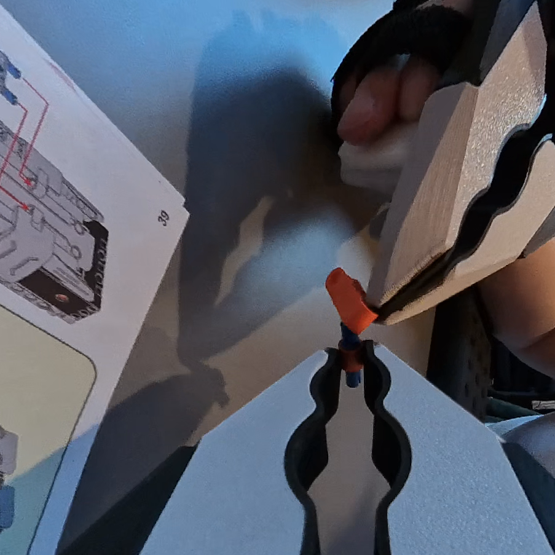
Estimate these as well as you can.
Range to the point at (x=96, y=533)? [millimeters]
76 mm.
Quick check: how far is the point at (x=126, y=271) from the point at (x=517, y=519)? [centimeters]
11.5 cm.
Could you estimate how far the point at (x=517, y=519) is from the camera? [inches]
2.6 in.
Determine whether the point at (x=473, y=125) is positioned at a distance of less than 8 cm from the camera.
No.
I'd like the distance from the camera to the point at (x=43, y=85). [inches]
5.4 in.
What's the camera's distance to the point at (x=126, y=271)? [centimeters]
14.4 cm.
